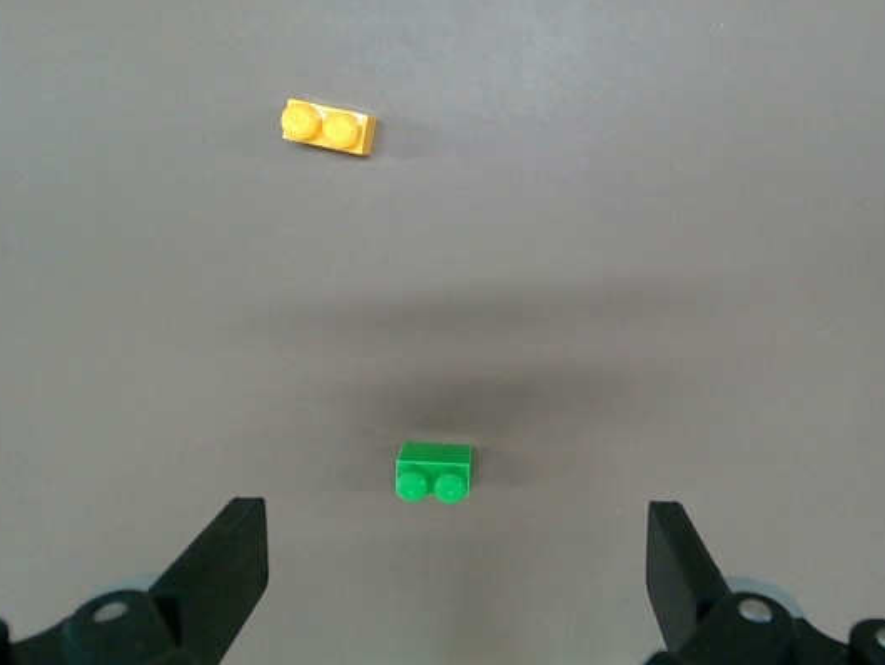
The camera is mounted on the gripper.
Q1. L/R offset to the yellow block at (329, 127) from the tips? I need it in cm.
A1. 11.9 centimeters to the left

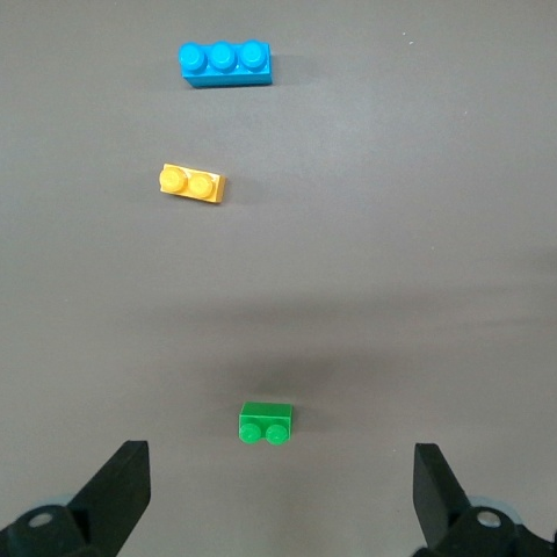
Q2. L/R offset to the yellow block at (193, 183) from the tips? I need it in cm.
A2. 11.9 centimeters to the left

